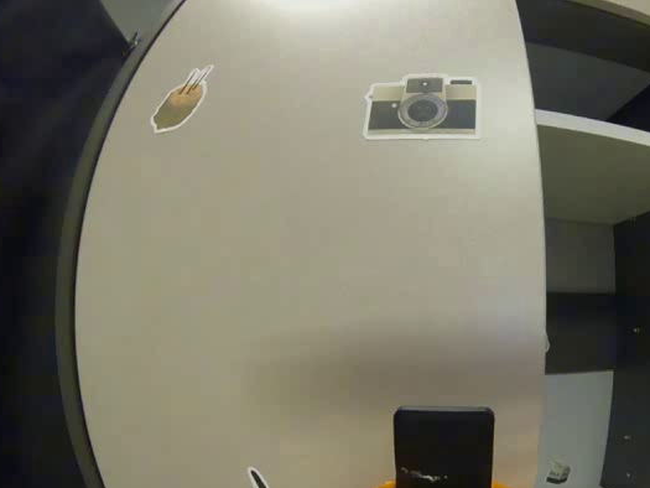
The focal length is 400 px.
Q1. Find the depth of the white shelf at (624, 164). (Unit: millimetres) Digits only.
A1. 248

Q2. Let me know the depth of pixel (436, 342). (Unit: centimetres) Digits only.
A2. 14.0

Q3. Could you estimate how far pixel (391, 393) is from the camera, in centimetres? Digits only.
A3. 14.0

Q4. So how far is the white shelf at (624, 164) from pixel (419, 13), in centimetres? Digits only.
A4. 21.2

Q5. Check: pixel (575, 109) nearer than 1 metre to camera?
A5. yes

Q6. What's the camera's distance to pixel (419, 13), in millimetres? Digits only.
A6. 186

